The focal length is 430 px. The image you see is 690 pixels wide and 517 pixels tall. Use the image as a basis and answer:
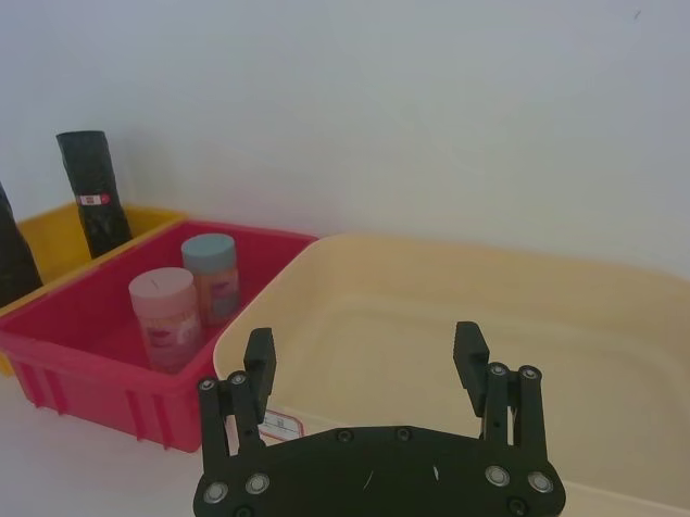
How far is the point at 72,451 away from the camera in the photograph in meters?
0.298

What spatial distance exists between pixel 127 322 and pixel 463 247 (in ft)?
1.118

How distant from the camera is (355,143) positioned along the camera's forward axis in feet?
1.400

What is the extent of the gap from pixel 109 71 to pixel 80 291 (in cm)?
27.2

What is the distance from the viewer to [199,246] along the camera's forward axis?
402 mm

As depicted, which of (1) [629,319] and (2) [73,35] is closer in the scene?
(1) [629,319]

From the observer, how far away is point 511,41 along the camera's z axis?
33.7 centimetres

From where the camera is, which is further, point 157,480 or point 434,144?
point 434,144

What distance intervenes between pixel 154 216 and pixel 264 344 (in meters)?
0.424

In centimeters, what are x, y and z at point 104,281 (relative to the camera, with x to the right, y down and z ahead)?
(-22.3, 2.2, 39.5)

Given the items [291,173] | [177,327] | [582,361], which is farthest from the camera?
[291,173]

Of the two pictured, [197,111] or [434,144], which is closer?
[434,144]

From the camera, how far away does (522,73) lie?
1.129 ft

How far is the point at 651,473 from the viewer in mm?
278

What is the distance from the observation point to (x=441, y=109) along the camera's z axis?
0.383 metres

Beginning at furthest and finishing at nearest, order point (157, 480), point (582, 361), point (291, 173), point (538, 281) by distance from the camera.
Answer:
point (291, 173)
point (538, 281)
point (582, 361)
point (157, 480)

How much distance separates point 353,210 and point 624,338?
0.284 meters

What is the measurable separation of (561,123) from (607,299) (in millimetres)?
167

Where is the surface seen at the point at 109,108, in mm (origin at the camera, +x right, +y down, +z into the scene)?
(-281, -179, 506)

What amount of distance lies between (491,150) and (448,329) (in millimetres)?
173

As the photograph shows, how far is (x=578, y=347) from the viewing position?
38.4 cm

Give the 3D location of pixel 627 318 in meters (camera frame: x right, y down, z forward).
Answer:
(0.258, 0.055, 0.385)

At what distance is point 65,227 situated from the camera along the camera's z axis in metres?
0.538
